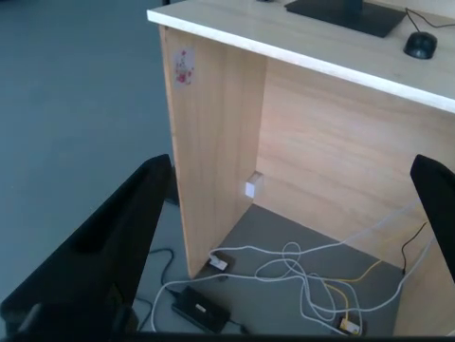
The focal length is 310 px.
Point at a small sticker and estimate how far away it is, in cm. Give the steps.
Pixel: (183, 56)
Edges: (183, 48), (183, 85)
Span in pixels = 85 − 48 = 37 px
Actual span ≈ 7.6 cm
Depth = focal length × actual span ÷ span in pixels = 310 × 7.6 ÷ 37 = 63.7 cm
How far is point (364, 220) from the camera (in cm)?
124.9
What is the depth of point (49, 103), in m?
1.84
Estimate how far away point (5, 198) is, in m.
1.37
